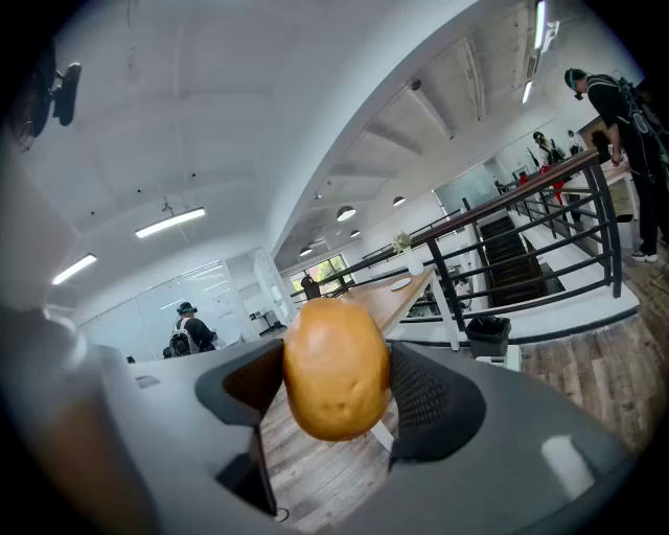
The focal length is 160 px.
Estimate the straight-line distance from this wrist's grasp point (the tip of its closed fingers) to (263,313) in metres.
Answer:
6.66

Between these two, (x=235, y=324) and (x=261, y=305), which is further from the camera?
(x=261, y=305)

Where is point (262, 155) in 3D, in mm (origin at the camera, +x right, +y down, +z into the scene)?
(-1341, -2039, 2398)

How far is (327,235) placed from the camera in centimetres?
709.3

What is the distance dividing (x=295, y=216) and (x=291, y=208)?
0.24 m

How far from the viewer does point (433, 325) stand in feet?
4.35

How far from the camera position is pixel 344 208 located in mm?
3780

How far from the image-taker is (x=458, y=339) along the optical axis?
106.9 cm

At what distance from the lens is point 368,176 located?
4836 millimetres

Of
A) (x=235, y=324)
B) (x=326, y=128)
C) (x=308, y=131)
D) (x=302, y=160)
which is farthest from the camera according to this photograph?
(x=235, y=324)

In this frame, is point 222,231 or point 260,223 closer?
point 222,231

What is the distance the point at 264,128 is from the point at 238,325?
12.624ft

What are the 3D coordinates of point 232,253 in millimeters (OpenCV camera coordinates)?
(-2484, -304, 3394)

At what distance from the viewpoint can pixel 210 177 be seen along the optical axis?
2242mm

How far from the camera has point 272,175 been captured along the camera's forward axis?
2460mm

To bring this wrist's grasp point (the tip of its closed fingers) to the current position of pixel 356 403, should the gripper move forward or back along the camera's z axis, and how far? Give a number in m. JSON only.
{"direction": "back", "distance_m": 0.039}

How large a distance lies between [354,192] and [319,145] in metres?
4.69

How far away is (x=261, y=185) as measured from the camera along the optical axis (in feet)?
9.57

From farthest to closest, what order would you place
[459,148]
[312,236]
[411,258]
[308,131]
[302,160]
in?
[312,236]
[459,148]
[302,160]
[308,131]
[411,258]

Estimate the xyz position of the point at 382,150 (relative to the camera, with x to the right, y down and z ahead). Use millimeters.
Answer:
(1344, -3361, 3914)

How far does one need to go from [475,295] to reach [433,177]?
5486 mm

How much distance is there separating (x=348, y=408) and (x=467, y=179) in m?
6.48

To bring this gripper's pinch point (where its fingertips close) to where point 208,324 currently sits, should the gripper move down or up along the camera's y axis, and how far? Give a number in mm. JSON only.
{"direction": "down", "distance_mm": 1184}

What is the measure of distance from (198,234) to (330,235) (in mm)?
5154

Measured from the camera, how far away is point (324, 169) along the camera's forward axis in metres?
1.69

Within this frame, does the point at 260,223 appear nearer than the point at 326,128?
No

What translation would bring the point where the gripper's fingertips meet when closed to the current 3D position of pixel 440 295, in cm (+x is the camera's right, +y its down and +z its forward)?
(78.2, 16.4, 92.9)
